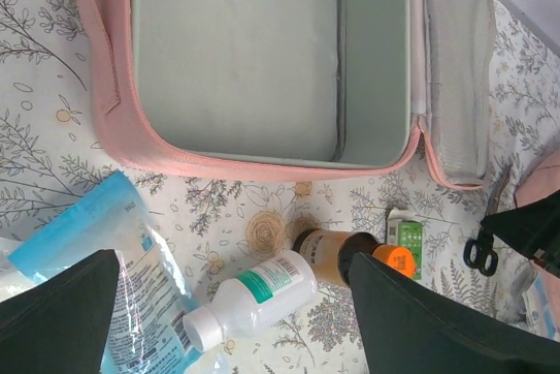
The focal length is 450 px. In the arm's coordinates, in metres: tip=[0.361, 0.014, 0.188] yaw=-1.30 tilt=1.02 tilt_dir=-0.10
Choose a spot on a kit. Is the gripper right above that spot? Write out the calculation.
Kit: pixel (289, 61)
Where the gripper would land: (102, 241)
Error right in the picture ≈ 0.147 m
Error up in the picture ≈ 0.148 m
Picture right, in the arm's axes = (cos(yaw), sin(yaw)) = (cos(-1.30), sin(-1.30)) = (0.267, -0.964)
Picture up, in the arm's axes = (-sin(yaw), cos(yaw)) = (0.964, 0.267)
Move = error right × picture right + error up × picture up = 0.147 × (0.267, -0.964) + 0.148 × (0.964, 0.267) = (0.182, -0.102) m
Target = tip + move = (0.361, 0.014) + (0.182, -0.102) = (0.543, -0.088) m
Distance to move = √(0.182² + (-0.102)²) = 0.209 m
Lined up (within 0.02 m)? 0.209 ≥ 0.02, so no
